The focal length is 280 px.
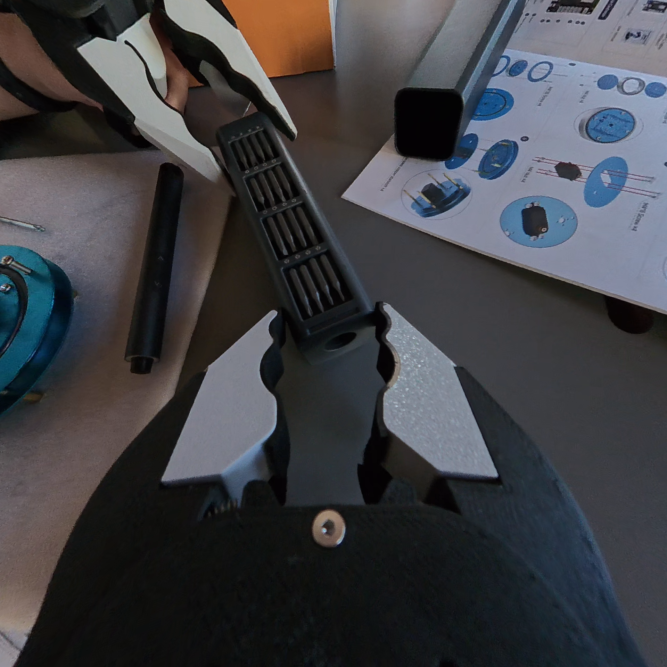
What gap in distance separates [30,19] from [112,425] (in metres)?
0.219

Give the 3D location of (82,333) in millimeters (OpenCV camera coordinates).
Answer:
(-161, 0, 180)

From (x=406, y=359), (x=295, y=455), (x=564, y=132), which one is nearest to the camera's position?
(x=406, y=359)

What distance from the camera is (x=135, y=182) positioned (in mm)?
231

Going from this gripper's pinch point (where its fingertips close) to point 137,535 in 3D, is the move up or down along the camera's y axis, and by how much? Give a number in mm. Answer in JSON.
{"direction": "down", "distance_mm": 51}

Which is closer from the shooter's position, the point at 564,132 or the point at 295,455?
the point at 295,455

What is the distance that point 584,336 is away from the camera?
0.147m

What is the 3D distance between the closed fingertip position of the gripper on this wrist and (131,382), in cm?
12.4

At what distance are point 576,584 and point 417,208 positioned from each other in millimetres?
193

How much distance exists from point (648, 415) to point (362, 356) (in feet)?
0.444

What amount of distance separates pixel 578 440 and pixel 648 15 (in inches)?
13.29

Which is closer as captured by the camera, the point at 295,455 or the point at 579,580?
the point at 579,580

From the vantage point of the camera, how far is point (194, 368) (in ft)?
0.537

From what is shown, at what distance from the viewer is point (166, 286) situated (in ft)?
0.573

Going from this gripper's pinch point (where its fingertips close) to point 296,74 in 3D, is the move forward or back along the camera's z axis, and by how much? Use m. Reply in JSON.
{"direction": "forward", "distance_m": 0.116}

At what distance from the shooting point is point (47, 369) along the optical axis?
0.156 metres

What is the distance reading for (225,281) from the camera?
185mm

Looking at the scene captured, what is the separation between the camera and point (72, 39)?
0.502 ft

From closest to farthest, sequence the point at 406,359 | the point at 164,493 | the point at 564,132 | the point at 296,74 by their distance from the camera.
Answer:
the point at 164,493
the point at 406,359
the point at 564,132
the point at 296,74

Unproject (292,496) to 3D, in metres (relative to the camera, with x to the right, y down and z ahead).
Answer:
(-0.020, 0.078, 0.134)

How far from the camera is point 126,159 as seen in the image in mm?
244

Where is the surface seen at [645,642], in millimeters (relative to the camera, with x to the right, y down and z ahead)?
(114, 113, 103)

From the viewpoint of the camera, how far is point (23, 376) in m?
0.149

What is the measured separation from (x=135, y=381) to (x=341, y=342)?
0.123 metres

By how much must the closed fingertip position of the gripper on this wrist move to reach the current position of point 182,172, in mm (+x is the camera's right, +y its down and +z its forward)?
(-113, -109, 58)

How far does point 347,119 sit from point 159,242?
0.182 m

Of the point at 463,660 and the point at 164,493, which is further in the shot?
the point at 164,493
